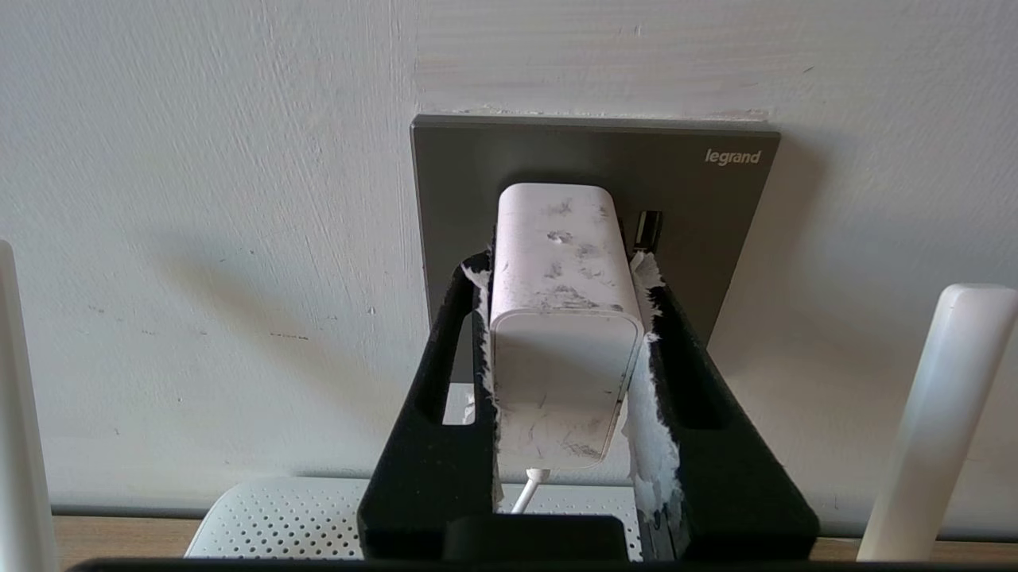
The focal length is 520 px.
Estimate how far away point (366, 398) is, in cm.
19.9
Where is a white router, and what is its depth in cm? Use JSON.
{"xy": [262, 519], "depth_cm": 21.2}
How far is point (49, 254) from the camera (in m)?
0.163
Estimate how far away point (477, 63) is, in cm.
12.9
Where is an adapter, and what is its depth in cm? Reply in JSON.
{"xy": [557, 318], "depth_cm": 10.0}
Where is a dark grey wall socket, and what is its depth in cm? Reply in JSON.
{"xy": [592, 158], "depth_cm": 13.4}
